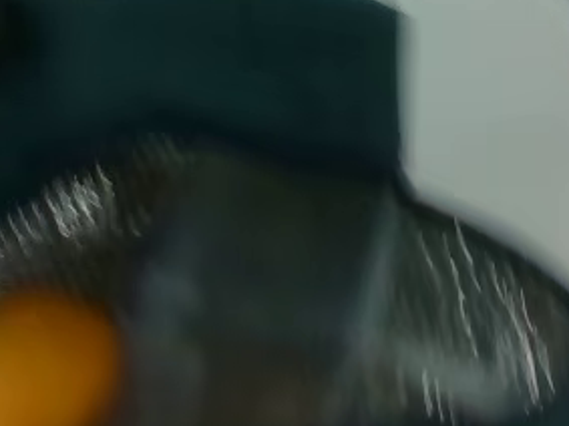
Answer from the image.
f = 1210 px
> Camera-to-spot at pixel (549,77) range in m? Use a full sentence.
The depth of the spot at pixel (549,77) is 0.542 m.
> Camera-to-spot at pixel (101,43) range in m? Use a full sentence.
The depth of the spot at pixel (101,43) is 0.294 m.
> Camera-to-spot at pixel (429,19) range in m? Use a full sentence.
The depth of the spot at pixel (429,19) is 0.566 m.
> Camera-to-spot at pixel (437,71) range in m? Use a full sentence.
The depth of the spot at pixel (437,71) is 0.543 m.
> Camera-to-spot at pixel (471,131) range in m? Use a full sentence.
The depth of the spot at pixel (471,131) is 0.520 m.
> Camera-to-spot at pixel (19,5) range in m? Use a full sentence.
The depth of the spot at pixel (19,5) is 0.286 m.
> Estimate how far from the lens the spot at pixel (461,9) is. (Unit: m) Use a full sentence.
The camera sees the spot at pixel (461,9) at a depth of 0.571 m.
